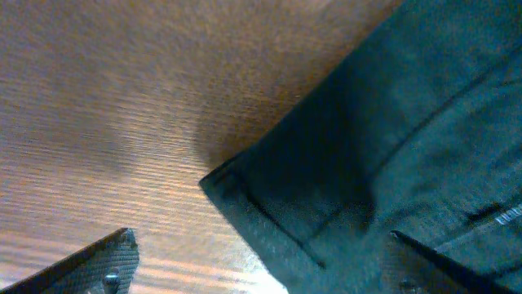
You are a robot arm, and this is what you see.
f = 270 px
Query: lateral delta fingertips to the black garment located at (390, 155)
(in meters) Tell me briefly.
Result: Should be 0.058m to the right.
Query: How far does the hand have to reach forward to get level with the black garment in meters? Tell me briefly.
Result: Approximately 0.033m.
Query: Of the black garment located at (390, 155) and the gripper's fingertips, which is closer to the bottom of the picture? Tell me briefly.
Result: The gripper's fingertips are closer to the bottom edge than the black garment located at (390, 155).
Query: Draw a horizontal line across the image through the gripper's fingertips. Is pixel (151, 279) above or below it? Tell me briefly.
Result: In the image, pixel (151, 279) is below the gripper's fingertips.
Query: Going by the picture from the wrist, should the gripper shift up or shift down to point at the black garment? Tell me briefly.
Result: Should be up.
